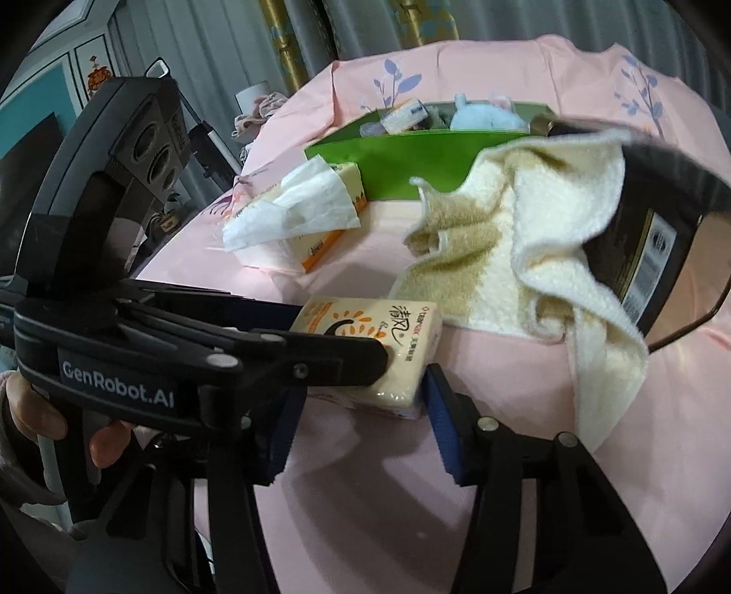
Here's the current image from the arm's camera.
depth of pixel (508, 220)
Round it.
7 in
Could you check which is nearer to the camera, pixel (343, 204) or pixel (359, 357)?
pixel (359, 357)
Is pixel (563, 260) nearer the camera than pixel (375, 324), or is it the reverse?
pixel (563, 260)
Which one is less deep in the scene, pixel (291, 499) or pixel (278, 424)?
pixel (278, 424)
